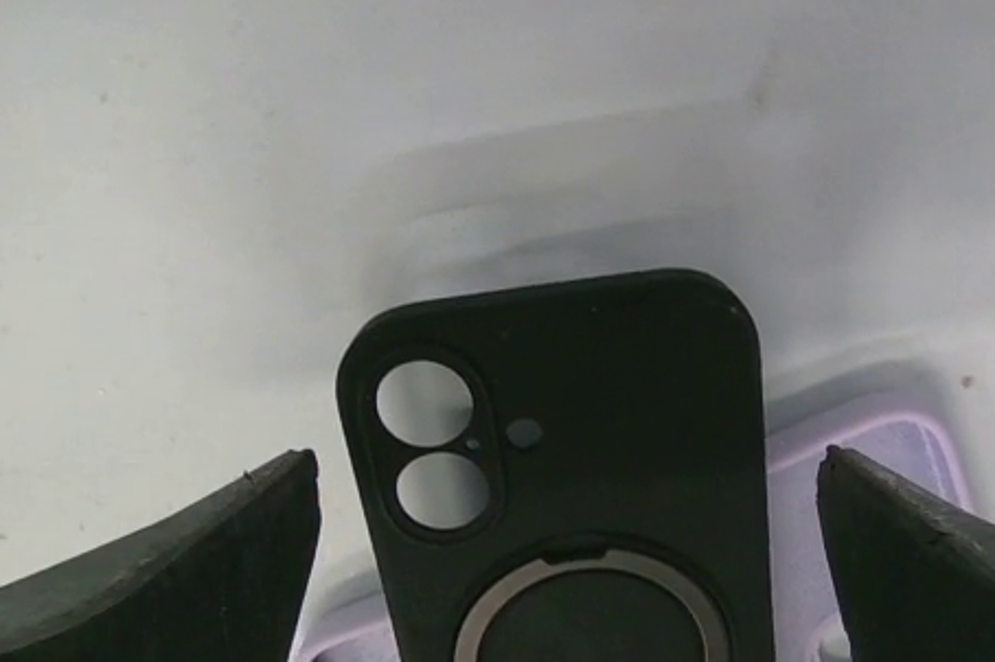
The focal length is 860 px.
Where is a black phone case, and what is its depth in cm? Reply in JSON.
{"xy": [636, 369], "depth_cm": 15.3}
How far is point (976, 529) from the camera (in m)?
0.106
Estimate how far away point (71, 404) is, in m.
0.172
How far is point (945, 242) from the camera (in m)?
0.175
